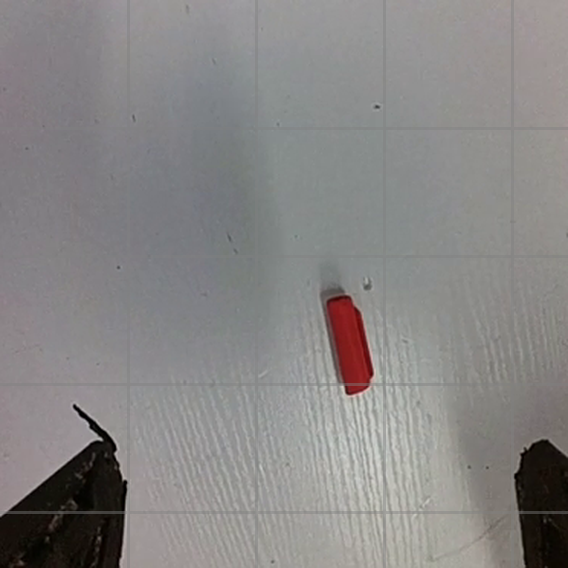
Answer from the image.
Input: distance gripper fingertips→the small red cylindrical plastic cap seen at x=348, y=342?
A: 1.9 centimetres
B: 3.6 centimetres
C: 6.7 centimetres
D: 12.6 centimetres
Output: D: 12.6 centimetres
